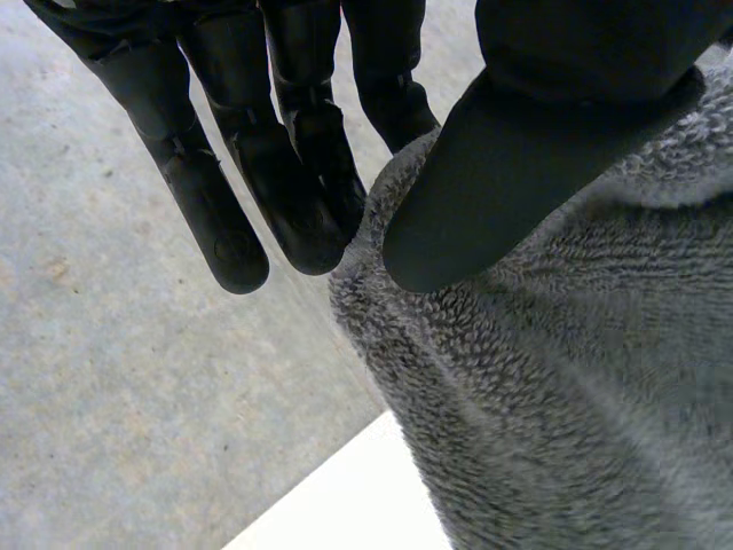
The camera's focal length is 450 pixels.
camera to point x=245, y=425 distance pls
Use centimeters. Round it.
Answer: about 60 cm
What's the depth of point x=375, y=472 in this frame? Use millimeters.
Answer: about 523 mm
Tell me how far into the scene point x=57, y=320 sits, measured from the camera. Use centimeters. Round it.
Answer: about 55 cm
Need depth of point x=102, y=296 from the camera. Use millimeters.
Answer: about 571 mm
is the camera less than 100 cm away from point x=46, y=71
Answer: yes
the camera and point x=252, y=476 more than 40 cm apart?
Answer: yes
